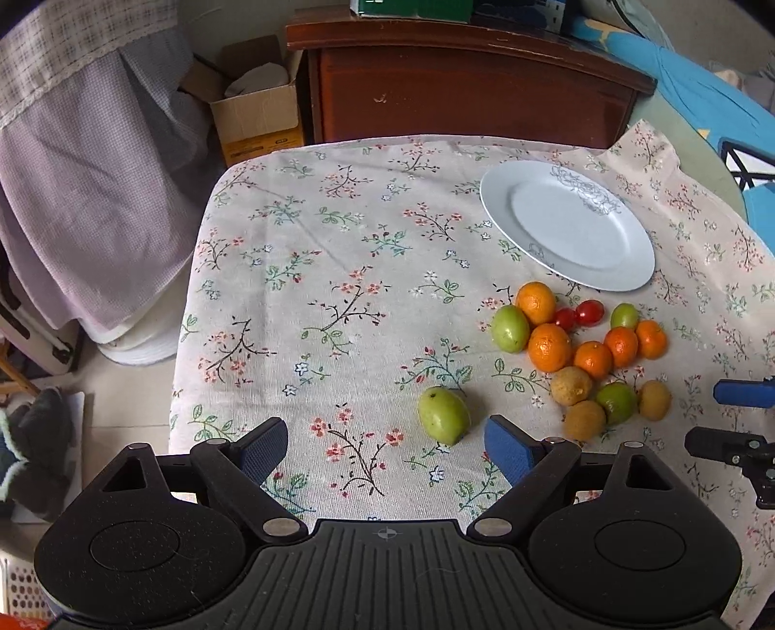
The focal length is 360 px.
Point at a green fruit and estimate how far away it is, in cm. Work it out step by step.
Pixel: (445, 418)
Endpoints: (420, 395), (463, 434)
Span in pixels = √((463 - 420)² + (434 - 395)²) = 58 px
Actual span ≈ 3.4 cm
Distance = focal length × actual span / span in pixels = 360 × 3.4 / 58 = 21.1 cm
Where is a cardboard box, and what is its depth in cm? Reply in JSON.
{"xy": [256, 123], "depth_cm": 42.8}
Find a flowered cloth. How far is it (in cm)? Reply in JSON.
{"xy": [353, 272], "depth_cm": 28.6}
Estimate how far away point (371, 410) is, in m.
0.220
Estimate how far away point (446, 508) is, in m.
0.186
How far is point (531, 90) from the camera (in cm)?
34.5
